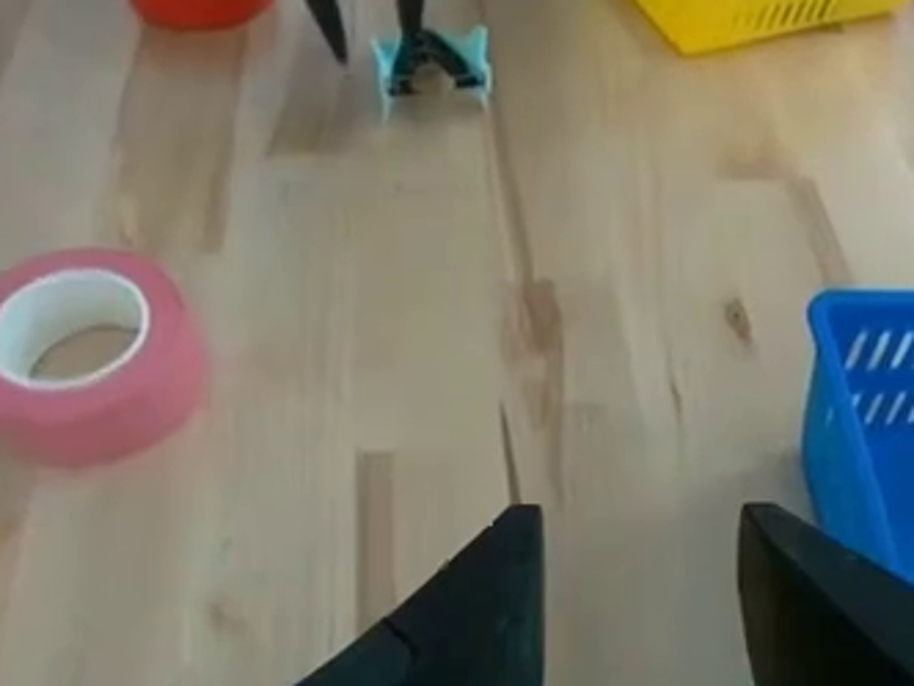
Starting from the middle of the photo, should the arm slide right or left to touch the pink roll at pixel (81, 420)?
Left
To keep the pink roll at pixel (81, 420) in view, which half of the photo should you cover, the right or left?
Right
